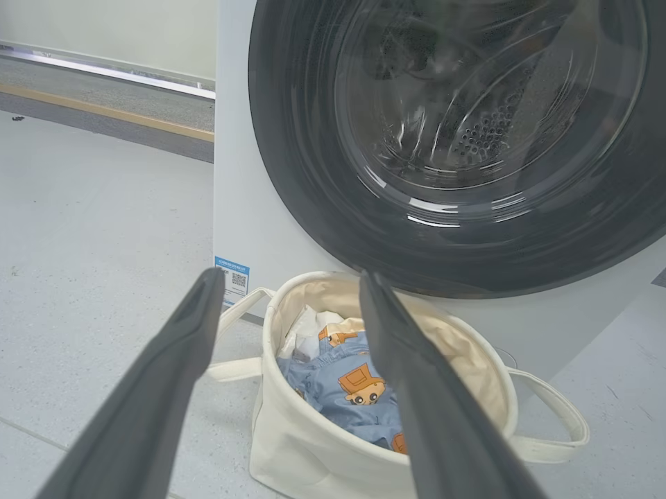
What is the depth value of the basket at [303, 444]?
A. 0.708 meters B. 0.360 meters

B

From this vantage point, how far off is the raised strip at [67, 104]?
A. 0.722 meters B. 0.277 meters C. 1.165 meters D. 0.447 meters

C

Estimate the distance from the camera to the white washing machine at [241, 208].
A. 0.736 meters B. 0.521 meters

B

Camera distance of the clothes at [343, 388]?
A. 0.784 meters B. 0.399 meters

B

From the camera, how far is the washing machine door at [303, 174]?
A. 1.277 meters B. 0.744 meters C. 2.193 meters D. 0.433 meters

D

Measure the straight-line distance from the washing machine door at [303, 174] to the basket at [303, 444].
A. 0.309 meters B. 0.632 meters

A

is the camera less than 0.8 meters away from point [52, 125]
A. No B. Yes

A

